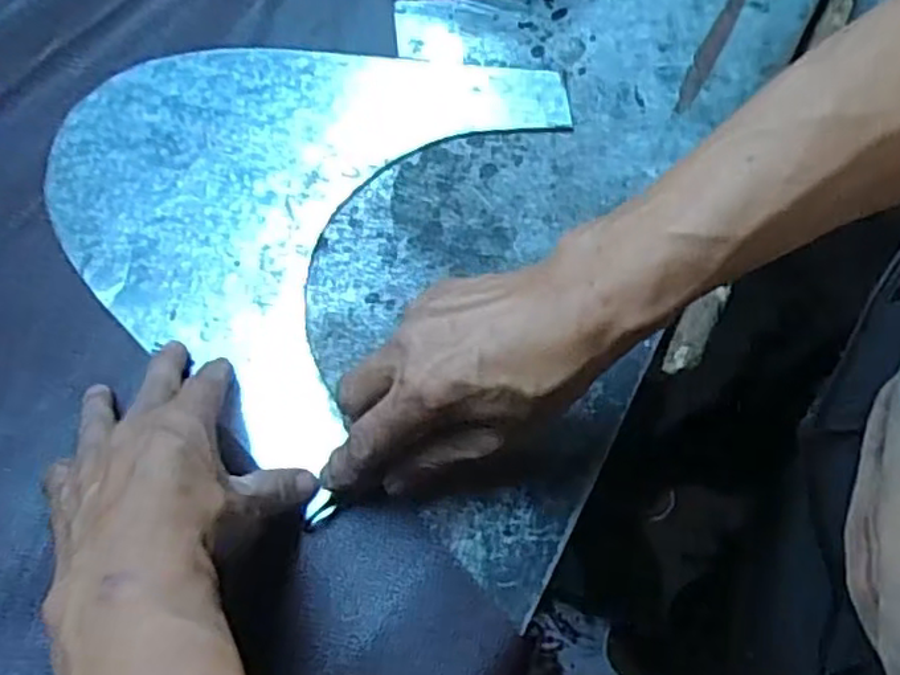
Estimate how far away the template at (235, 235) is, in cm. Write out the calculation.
Endpoints: (59, 130), (570, 126)
Physical span: about 30.6 cm
Span in the image = sqrt((570 - 59)^2 + (130 - 126)^2) = 511 px
Focal length: about 830 px
Depth = focal length * physical span / span in the image = 830 * 30.6 / 511 = 49.7 cm
